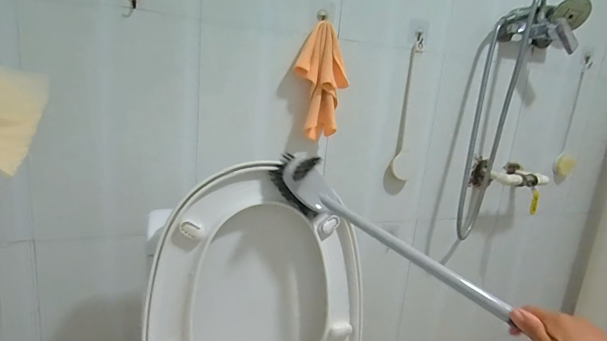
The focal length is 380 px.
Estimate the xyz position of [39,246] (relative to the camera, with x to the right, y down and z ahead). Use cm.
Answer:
(-50.9, 14.7, 72.5)

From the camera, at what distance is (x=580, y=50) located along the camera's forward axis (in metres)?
1.091

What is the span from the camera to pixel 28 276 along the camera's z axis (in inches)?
28.52

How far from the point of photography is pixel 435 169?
3.291ft

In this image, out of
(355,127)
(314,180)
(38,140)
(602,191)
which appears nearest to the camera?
(314,180)

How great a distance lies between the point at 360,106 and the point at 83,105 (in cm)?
58.4

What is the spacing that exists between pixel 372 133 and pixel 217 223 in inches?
19.58

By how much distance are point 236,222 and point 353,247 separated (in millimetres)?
197

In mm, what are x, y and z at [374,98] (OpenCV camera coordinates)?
(170, -171, 895)

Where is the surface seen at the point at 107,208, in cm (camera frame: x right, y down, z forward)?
(-39.7, 7.6, 76.0)

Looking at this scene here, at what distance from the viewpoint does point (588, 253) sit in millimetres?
1212

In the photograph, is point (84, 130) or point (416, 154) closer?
point (84, 130)

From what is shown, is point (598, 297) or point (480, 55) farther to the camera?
point (598, 297)

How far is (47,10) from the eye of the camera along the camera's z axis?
0.647 m

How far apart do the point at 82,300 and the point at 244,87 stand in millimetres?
555

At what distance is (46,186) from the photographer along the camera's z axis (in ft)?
2.333

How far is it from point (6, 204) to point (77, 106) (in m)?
0.219

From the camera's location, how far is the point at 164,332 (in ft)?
1.721

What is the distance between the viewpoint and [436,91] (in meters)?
0.953

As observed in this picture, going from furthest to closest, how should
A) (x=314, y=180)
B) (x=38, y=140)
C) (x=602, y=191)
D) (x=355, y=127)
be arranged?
1. (x=602, y=191)
2. (x=355, y=127)
3. (x=38, y=140)
4. (x=314, y=180)

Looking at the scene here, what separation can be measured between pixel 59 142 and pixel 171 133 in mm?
200

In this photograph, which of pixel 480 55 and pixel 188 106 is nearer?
pixel 188 106

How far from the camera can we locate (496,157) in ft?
3.337
